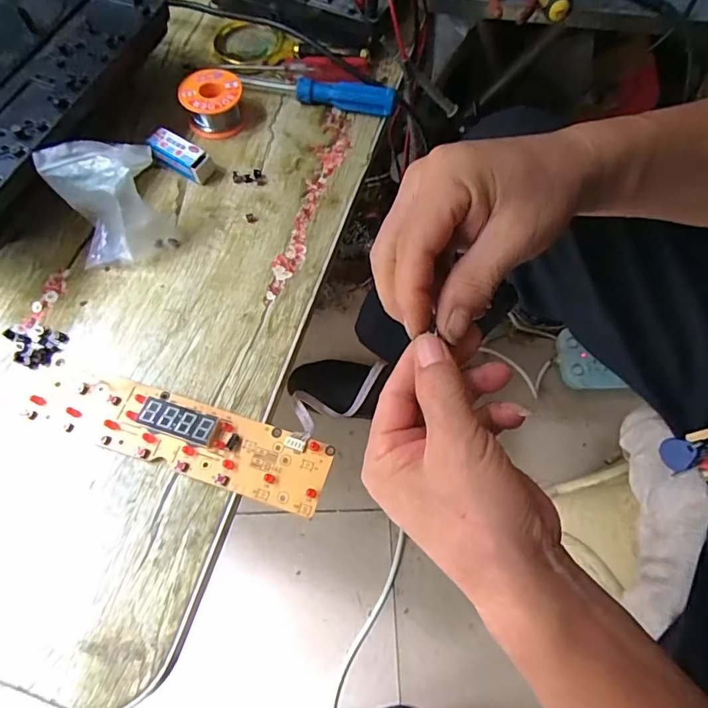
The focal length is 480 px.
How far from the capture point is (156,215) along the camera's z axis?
1.214ft

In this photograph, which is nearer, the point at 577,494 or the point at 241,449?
the point at 241,449

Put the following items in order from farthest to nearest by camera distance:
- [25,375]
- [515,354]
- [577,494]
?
[515,354]
[577,494]
[25,375]

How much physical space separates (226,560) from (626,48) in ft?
3.339

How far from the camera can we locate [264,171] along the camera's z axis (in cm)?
41.0

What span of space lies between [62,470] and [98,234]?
7.01 inches

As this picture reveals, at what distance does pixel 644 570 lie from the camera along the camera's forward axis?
475 mm

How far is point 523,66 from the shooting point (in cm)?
81.1

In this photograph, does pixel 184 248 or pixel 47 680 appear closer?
pixel 47 680

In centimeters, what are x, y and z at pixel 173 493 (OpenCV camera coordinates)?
(-11.5, 8.9, 30.4)

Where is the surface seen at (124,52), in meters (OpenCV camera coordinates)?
(-0.191, -0.251, 0.398)

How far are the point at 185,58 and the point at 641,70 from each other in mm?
755

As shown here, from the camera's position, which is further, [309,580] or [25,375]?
[309,580]

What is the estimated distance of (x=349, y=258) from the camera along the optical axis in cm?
85.9

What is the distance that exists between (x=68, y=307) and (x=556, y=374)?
0.754 m

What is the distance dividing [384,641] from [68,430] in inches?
22.01

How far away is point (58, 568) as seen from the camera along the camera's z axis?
286 mm

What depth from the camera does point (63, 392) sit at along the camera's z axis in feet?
1.073

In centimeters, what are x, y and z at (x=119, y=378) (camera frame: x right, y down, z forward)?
(-16.3, 1.7, 33.2)

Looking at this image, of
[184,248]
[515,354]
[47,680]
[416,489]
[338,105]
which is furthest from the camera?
[515,354]

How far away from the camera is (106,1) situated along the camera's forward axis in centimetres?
41.8

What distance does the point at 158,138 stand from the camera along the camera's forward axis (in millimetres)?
401

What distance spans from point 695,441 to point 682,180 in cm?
24.5
